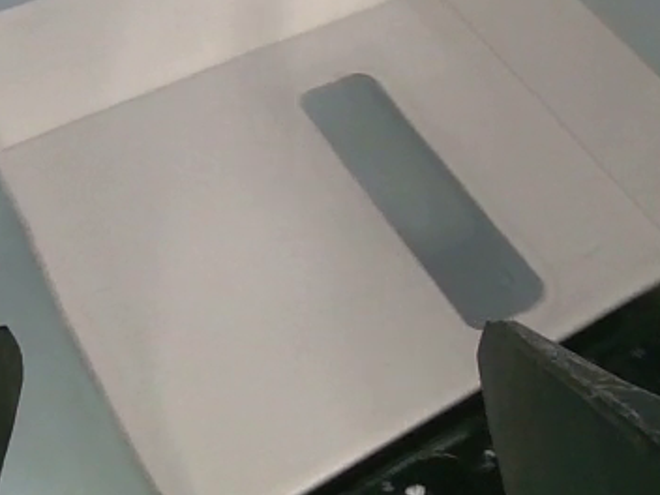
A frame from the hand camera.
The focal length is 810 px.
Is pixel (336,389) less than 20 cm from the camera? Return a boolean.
false
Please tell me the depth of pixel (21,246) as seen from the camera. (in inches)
15.3 in
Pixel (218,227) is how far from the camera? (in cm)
36.6 cm
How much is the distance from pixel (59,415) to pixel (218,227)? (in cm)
11.2 cm
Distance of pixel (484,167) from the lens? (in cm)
40.3 cm
